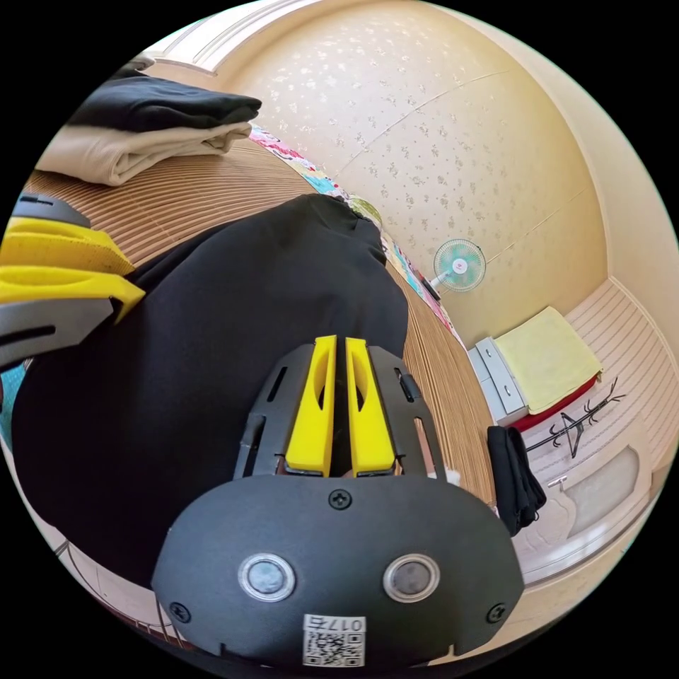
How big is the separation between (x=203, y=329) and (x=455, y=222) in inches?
86.05

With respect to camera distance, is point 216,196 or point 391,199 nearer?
point 216,196

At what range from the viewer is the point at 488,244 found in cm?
156.4

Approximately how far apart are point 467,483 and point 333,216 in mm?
685

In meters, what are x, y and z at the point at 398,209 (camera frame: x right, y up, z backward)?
(0.524, 1.270, -1.459)

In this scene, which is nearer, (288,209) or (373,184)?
(288,209)

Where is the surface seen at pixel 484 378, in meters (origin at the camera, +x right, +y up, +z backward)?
(2.023, -0.374, -2.301)

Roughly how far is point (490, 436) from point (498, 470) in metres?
0.14

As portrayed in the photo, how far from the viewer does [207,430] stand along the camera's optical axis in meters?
0.08

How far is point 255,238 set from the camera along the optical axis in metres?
0.16

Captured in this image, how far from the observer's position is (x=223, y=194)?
0.21 meters

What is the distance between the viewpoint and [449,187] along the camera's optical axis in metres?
1.24

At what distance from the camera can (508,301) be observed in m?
2.05

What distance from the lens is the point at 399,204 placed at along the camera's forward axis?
1.43 meters

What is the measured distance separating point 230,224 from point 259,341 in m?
0.12

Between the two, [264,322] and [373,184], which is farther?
[373,184]

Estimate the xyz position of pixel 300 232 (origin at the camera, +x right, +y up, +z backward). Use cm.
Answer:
(-6.0, 17.7, -26.1)

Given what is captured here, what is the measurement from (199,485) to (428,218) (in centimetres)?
211.5

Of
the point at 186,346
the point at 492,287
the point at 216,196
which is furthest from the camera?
the point at 492,287

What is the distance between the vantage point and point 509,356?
86.16 inches

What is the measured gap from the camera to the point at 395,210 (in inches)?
57.84

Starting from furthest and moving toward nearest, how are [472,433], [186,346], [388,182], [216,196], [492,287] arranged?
1. [492,287]
2. [388,182]
3. [472,433]
4. [216,196]
5. [186,346]

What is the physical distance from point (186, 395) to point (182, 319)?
42 mm
